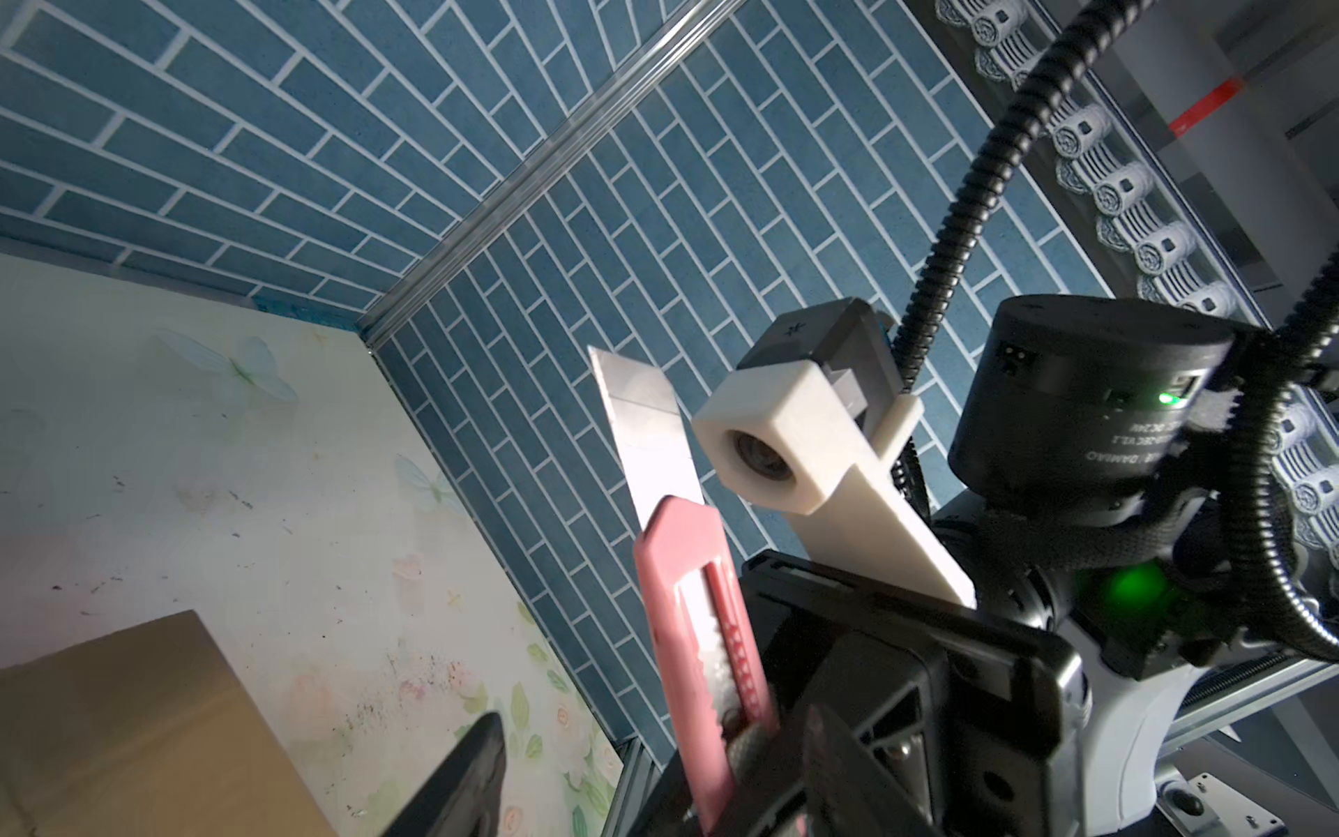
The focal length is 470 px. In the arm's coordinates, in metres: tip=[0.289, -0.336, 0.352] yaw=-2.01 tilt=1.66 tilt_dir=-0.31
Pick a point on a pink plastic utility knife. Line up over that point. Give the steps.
Pink plastic utility knife: at (696, 616)
Going straight down, the gripper lands: below the picture
Gap right in the picture ≈ 0.000 m
Gap up in the picture ≈ 0.022 m
Picture right, in the arm's axes = (cos(yaw), sin(yaw)) = (cos(-2.01), sin(-2.01)) = (-0.425, -0.905)
Picture up, in the arm's axes = (-sin(yaw), cos(yaw)) = (0.905, -0.425)
Move = gap right × picture right + gap up × picture up = 0.000 × (-0.425, -0.905) + 0.022 × (0.905, -0.425) = (0.020, -0.009) m
New position = tip + move = (0.289, -0.336) + (0.020, -0.009) = (0.309, -0.345) m
Length of the move = √(0.020² + (-0.009)²) = 0.022 m
Lined up before moving (within 0.02 m)? 0.022 ≥ 0.02, so no
